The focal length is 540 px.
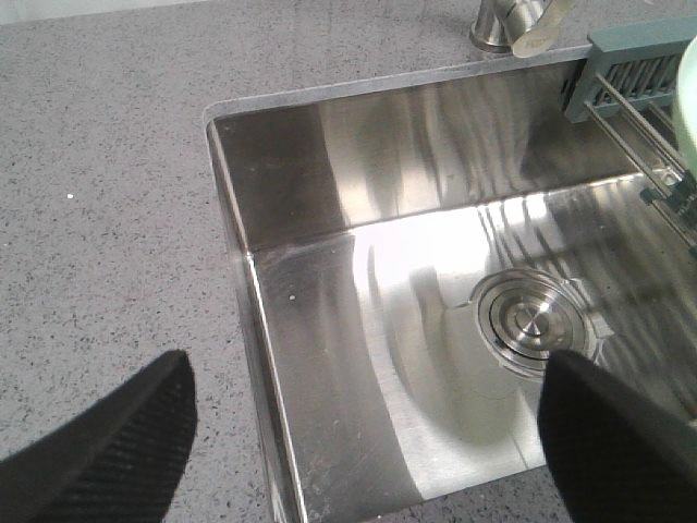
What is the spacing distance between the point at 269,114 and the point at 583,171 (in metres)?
0.41

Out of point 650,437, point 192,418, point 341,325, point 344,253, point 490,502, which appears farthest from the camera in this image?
point 344,253

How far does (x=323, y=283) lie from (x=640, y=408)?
0.49 meters

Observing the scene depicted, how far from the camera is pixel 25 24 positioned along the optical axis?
0.52 metres

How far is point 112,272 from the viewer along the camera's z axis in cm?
34.7

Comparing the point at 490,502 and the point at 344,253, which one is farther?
the point at 344,253

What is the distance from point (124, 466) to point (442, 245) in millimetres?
556

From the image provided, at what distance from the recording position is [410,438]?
1.586 feet

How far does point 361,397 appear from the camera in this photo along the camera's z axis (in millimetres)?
504

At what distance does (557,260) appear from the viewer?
61.0cm

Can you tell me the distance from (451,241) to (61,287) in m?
0.42

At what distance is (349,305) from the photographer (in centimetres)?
56.3

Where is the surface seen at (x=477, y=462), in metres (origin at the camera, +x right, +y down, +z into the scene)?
(0.126, 0.195, 0.474)

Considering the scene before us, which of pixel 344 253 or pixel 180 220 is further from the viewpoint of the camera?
pixel 344 253

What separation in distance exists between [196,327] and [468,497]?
17.9 cm

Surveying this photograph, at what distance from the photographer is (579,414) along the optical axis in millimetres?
97

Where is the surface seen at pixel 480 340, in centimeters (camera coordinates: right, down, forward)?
(14.9, 10.1, 54.7)

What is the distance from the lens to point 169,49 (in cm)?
50.0

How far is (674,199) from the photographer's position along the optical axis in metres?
0.46

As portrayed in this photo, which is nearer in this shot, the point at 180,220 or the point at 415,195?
the point at 180,220

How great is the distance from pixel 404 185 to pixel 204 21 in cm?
26.7

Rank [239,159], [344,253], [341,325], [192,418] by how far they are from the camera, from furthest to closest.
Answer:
[344,253] → [341,325] → [239,159] → [192,418]

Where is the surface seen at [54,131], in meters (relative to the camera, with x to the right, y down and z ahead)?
(-0.222, -0.088, 0.426)
